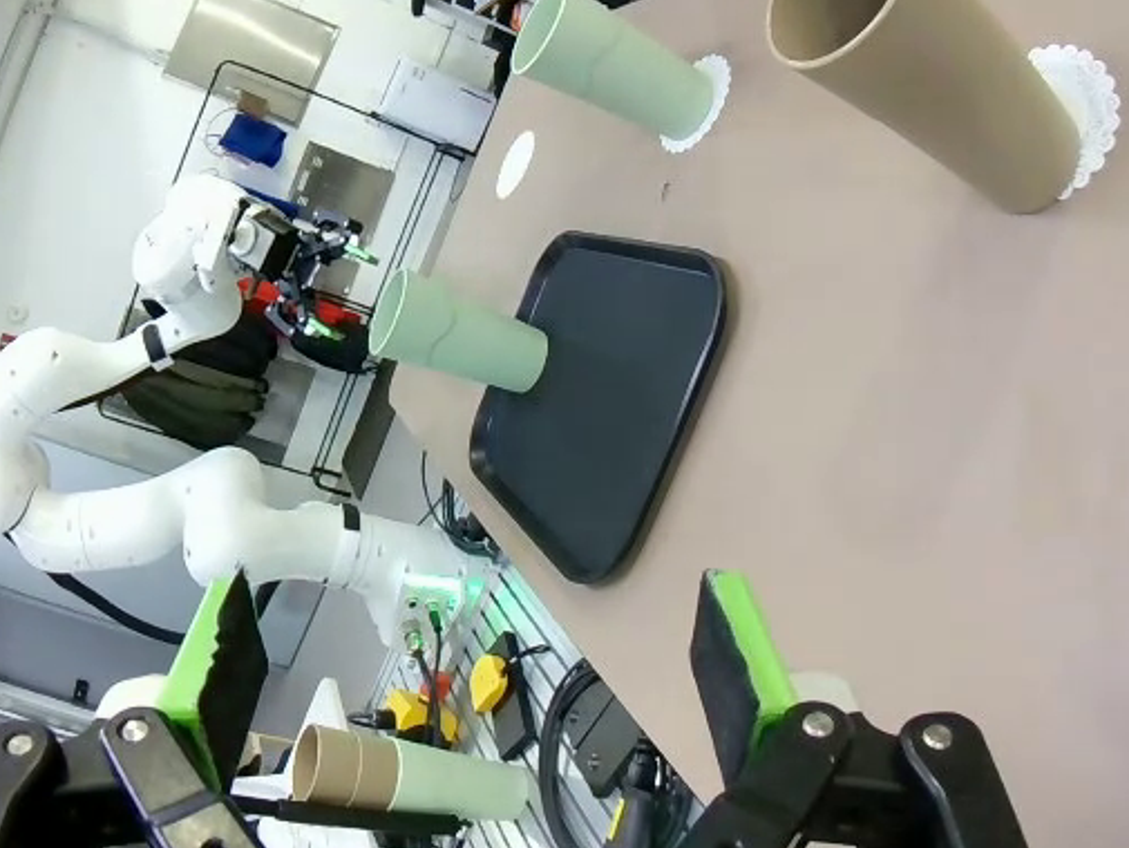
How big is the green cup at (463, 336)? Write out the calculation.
Physical span ~ 17.1 cm
Endpoints: (377, 308), (545, 364)
Span in the image = sqrt((545 - 377)**2 + (364 - 308)**2) = 177 px
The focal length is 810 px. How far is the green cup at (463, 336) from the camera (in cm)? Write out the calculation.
Distance from the camera = focal length * physical span / span in the image = 810 * 17.1 / 177 = 78.3 cm
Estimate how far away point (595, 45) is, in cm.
58.6
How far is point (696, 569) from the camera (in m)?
0.486
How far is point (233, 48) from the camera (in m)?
4.017
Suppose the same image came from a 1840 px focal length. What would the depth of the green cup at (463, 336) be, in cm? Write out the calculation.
Distance from the camera = focal length * physical span / span in the image = 1840 * 17.1 / 177 = 177.8 cm
